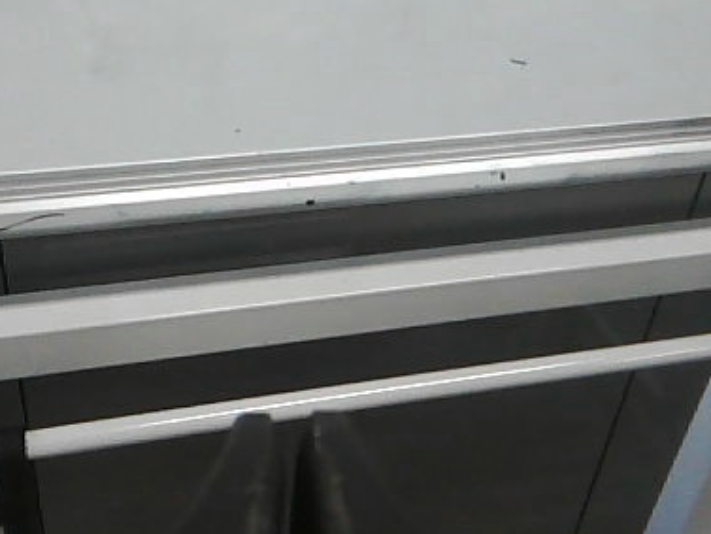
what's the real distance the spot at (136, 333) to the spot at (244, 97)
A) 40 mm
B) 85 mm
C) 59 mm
B)
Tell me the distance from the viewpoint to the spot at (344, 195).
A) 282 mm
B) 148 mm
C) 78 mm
A)
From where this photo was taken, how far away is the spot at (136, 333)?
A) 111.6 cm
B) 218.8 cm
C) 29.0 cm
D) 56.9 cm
C)
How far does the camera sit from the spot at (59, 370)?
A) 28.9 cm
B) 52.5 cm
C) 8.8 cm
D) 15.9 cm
A)
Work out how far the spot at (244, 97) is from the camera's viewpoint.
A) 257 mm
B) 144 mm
A)
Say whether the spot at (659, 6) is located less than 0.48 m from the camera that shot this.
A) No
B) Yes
B)
